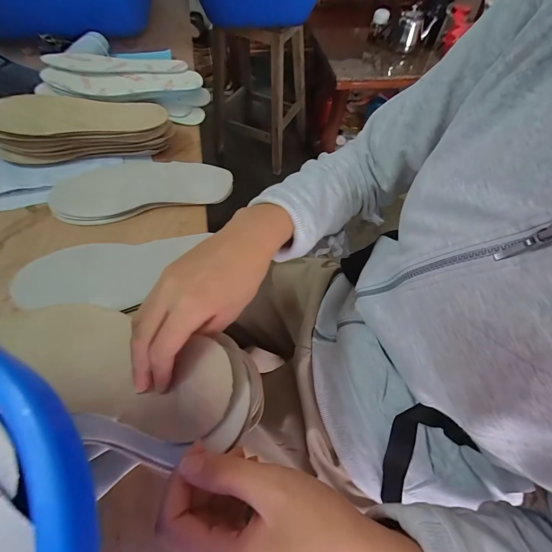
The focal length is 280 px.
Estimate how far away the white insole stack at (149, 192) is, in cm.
40.1
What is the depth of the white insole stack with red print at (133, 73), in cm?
49.0
